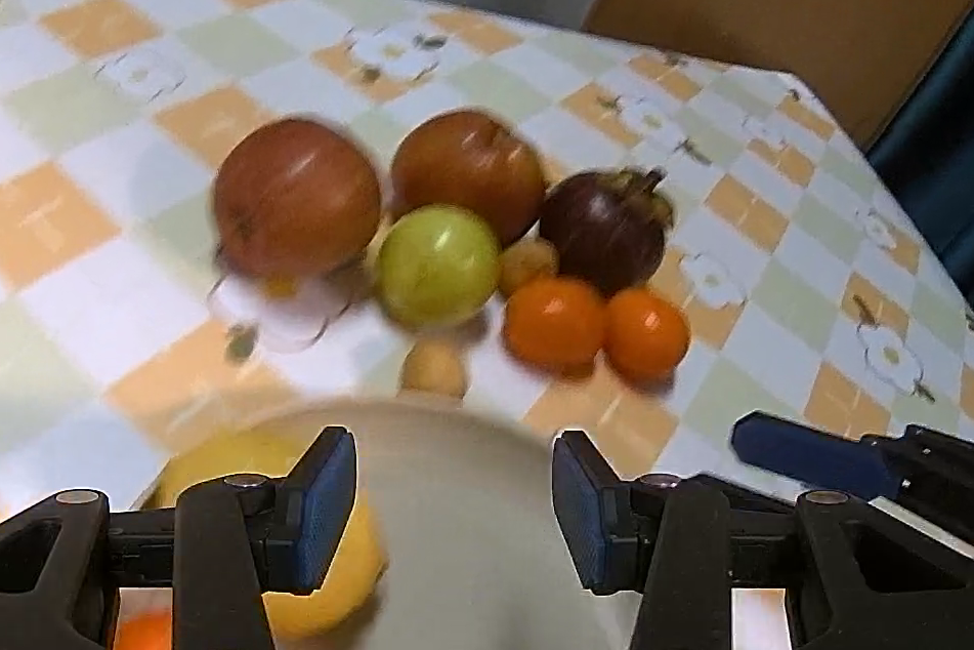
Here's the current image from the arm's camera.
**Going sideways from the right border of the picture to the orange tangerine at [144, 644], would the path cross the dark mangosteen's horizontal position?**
Yes

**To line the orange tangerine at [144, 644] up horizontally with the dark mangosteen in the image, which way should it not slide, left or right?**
Left

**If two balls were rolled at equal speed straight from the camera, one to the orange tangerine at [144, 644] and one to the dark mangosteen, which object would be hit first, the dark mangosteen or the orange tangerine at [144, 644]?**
The orange tangerine

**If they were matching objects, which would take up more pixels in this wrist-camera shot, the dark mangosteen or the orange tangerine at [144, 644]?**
The orange tangerine

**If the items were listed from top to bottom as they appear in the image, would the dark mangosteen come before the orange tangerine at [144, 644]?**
Yes

